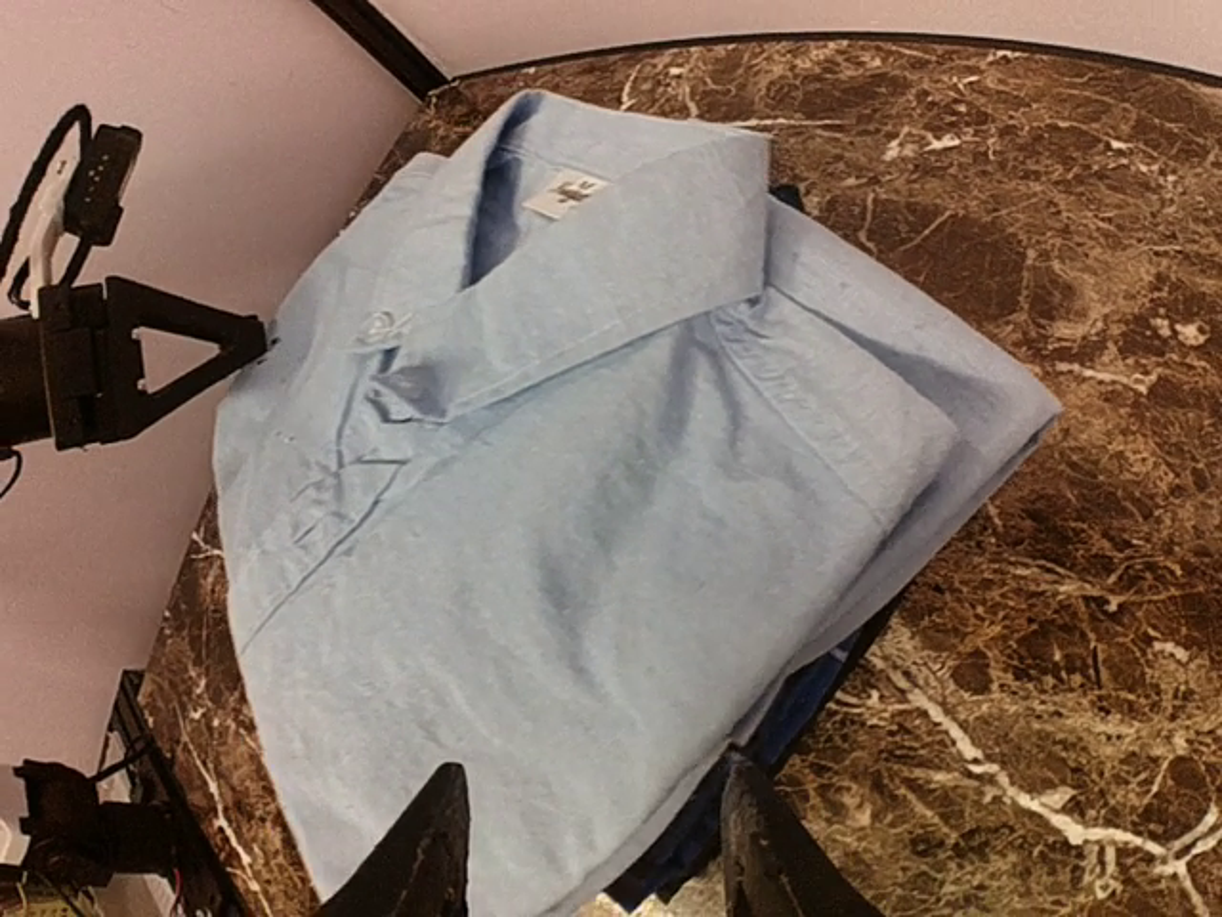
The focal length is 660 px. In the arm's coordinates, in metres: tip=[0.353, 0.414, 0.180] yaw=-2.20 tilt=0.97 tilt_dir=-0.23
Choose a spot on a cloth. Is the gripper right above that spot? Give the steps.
Cloth: pixel (566, 478)
Going straight down, the gripper lands at: (812, 746)
Gap right in the picture ~ -0.031 m
Gap up in the picture ~ 0.074 m
Picture right, in the arm's axes = (cos(yaw), sin(yaw)) = (cos(-2.20), sin(-2.20)) = (-0.589, -0.808)
Picture up, in the arm's axes = (-sin(yaw), cos(yaw)) = (0.808, -0.589)
Move = gap right * picture right + gap up * picture up = -0.031 * (-0.589, -0.808) + 0.074 * (0.808, -0.589) = (0.078, -0.019) m
Goal = tip + move = (0.353, 0.414) + (0.078, -0.019) = (0.431, 0.395) m
Length of the move = sqrt(0.078**2 + (-0.019)**2) = 0.080 m
Lined up (within 0.02 m)? 0.080 >= 0.02, so no
